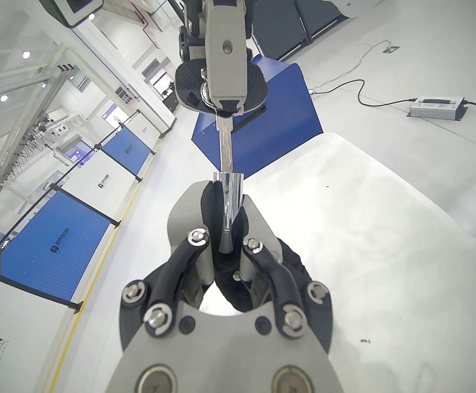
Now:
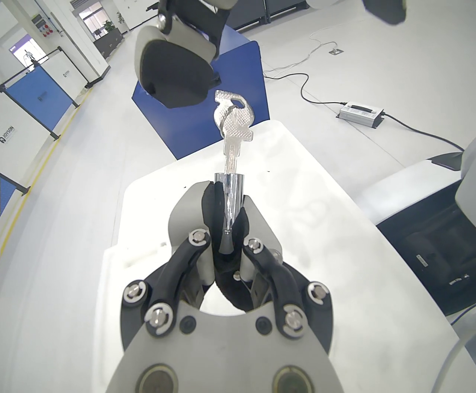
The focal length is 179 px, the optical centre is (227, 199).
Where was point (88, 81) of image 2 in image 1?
[161, 132]
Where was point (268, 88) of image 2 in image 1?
[317, 103]
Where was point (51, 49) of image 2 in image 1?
[132, 112]
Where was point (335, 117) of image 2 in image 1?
[405, 116]
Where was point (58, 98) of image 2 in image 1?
[140, 149]
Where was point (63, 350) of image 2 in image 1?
hidden
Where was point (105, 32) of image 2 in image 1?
[170, 91]
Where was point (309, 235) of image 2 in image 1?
[388, 256]
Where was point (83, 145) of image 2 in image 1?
[159, 184]
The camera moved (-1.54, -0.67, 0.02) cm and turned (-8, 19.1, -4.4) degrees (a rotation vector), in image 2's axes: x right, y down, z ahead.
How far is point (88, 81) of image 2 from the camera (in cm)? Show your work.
Same point in image 1: (161, 132)
Lens distortion: too large to triangulate
Depth by eye: about 484.4 cm
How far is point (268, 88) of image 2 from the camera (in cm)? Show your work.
Same point in image 1: (317, 103)
Lens distortion: small
With the camera's turn undone = (317, 103) rotated by (8, -19.1, 4.4) degrees = (263, 86)
Parallax in x = 263 - 268 = -5 px, too small to triangulate
Depth by eye: about 190.6 cm
